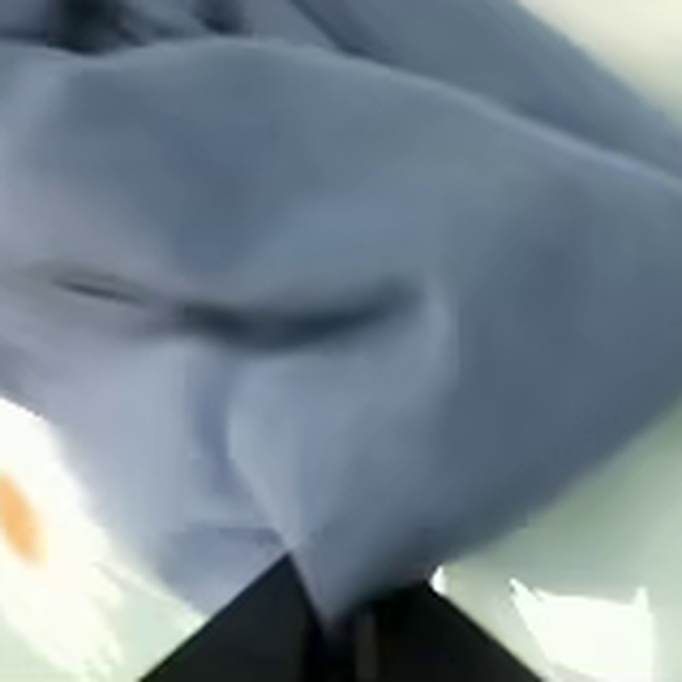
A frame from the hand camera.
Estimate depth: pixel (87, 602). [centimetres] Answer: 34 cm
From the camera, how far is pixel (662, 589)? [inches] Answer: 7 in
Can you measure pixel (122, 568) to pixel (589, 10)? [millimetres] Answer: 234 mm
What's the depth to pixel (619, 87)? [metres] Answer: 0.15 m
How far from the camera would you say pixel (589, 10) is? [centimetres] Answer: 15 cm
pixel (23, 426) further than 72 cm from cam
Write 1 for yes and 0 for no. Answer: 0
